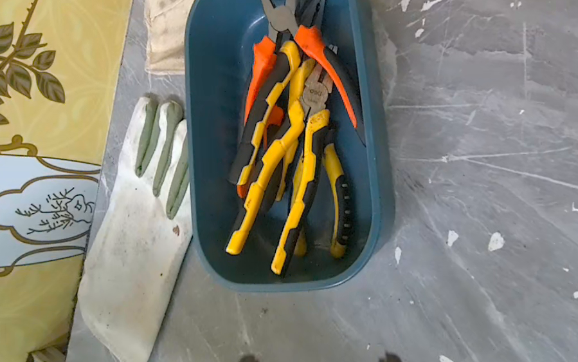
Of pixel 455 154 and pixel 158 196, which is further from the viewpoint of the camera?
pixel 158 196

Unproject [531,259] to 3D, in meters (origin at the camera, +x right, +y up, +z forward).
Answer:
(0.161, -0.047, 0.286)

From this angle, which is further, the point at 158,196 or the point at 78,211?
the point at 78,211

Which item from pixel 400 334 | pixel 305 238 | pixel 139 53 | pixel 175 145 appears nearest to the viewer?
pixel 400 334

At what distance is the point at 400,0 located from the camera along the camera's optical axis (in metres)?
0.333

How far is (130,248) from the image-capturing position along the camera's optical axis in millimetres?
473

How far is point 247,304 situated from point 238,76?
19.3 cm

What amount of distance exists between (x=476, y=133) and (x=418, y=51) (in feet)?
0.244

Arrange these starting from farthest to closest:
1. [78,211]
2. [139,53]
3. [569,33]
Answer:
[78,211], [139,53], [569,33]

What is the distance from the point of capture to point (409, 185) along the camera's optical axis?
32.9cm

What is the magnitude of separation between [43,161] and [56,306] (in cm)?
18.2

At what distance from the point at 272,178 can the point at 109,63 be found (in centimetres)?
33.0

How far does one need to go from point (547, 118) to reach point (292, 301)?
23.9 cm

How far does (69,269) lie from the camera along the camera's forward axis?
1.940ft

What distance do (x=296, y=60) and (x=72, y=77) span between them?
323mm

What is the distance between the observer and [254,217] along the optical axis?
0.345 metres

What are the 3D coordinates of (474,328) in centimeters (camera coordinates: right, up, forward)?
(12.9, -9.3, 30.4)

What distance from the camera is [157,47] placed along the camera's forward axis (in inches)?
18.71

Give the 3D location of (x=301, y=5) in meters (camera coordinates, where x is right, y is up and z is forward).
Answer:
(0.012, 0.137, 0.349)

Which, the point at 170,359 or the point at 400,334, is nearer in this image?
the point at 400,334

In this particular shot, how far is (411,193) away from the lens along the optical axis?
1.076ft

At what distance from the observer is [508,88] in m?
0.292

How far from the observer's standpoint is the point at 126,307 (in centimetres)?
48.1
